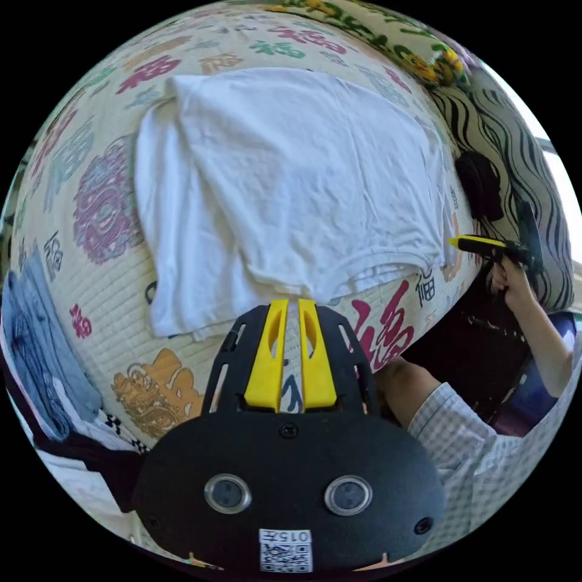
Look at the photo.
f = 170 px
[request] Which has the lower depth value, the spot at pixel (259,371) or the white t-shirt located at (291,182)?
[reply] the spot at pixel (259,371)
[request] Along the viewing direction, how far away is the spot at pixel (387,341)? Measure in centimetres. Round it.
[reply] 31 centimetres
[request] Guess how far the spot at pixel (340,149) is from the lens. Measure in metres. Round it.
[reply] 0.19 metres
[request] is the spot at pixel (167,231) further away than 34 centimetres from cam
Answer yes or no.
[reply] no
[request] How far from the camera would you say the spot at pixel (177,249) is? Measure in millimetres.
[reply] 155 millimetres
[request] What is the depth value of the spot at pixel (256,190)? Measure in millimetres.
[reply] 164 millimetres
